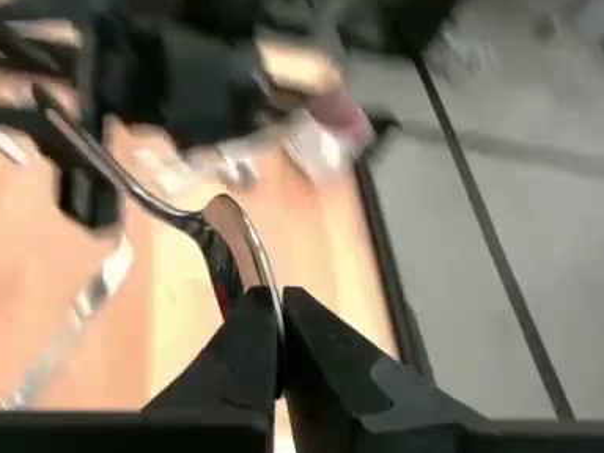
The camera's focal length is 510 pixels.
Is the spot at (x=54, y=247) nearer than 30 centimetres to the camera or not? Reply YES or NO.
NO

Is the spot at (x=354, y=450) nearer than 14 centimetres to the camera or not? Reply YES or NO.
YES

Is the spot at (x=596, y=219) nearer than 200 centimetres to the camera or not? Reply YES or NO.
NO

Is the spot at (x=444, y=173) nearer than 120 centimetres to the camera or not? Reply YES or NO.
NO

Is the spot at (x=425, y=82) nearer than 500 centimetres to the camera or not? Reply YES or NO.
YES

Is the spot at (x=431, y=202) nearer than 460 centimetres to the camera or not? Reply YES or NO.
YES

